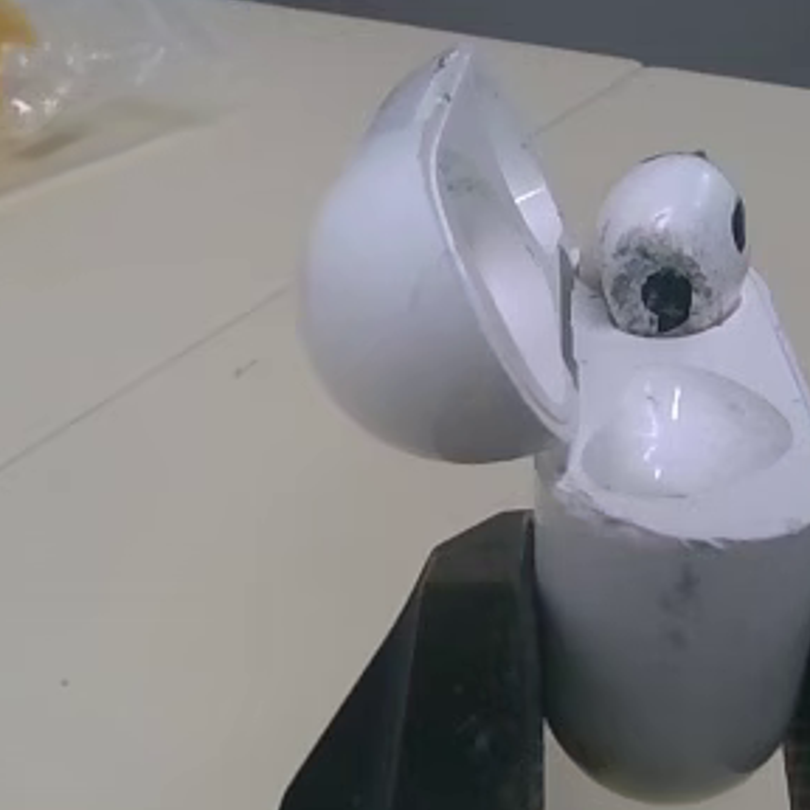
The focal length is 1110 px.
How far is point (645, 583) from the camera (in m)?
0.068
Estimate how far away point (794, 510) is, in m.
0.068
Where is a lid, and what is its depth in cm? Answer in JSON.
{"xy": [437, 271], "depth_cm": 6.9}
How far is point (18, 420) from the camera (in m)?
0.308
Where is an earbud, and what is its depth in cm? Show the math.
Position in the image: (673, 215)
Edge pixels: (596, 250), (745, 238)
Size in pixels = √((745 - 596)² + (250 - 238)²) = 149 px
True size ≈ 1.1 cm
Distance from the camera = focal length · true size / size in pixels = 1110 · 1.1 / 149 = 8.2 cm
